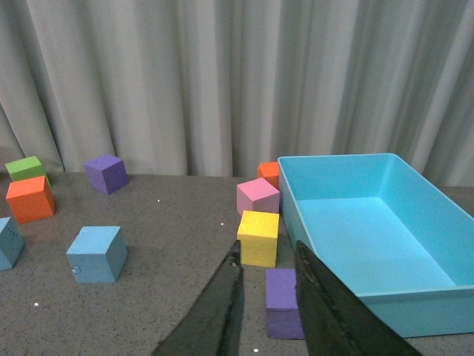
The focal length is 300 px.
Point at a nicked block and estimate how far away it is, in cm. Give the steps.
Position in the image: (96, 255)
Edges: (67, 254), (127, 254)
Span in pixels = 127 - 67 = 60 px
True span ≈ 8.7 cm
Distance from the camera = focal length · true span / span in pixels = 300 · 8.7 / 60 = 43.5 cm
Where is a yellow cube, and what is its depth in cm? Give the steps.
Position in the image: (257, 233)
Edges: (255, 264), (259, 212)
Span in pixels = √((259 - 255)² + (264 - 212)²) = 52 px
True span ≈ 8.1 cm
Distance from the camera = focal length · true span / span in pixels = 300 · 8.1 / 52 = 46.7 cm
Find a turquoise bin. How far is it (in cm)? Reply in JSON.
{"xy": [390, 235], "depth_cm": 51.5}
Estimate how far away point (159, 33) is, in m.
0.557
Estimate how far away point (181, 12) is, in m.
0.563
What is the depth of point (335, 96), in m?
0.612
